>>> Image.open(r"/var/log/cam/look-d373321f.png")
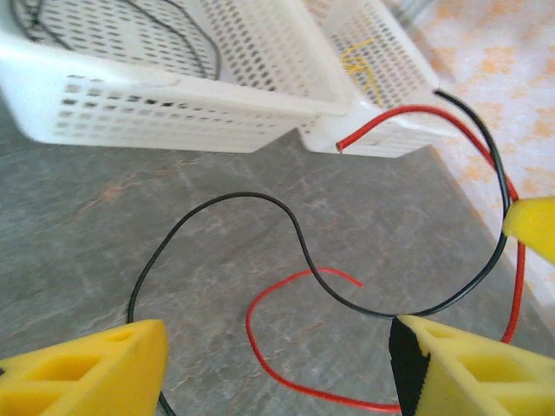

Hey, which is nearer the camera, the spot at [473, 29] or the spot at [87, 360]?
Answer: The spot at [87, 360]
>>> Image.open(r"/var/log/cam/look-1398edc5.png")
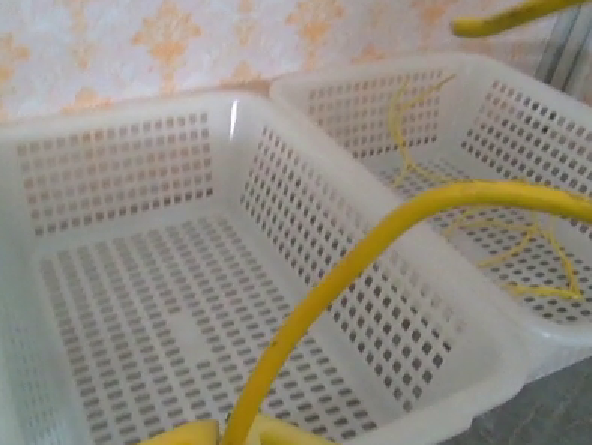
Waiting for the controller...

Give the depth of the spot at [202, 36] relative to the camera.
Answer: Approx. 19.4 inches
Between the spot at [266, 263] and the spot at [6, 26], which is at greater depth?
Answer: The spot at [266, 263]
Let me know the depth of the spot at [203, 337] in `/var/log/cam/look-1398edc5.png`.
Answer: Approx. 16.7 inches
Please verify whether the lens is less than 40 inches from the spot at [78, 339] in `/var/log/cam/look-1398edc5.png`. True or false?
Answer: True
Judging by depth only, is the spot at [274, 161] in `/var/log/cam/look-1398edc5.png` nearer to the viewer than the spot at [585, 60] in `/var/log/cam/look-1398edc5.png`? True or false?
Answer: True
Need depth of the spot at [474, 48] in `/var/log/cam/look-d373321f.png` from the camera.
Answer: Approx. 23.9 inches
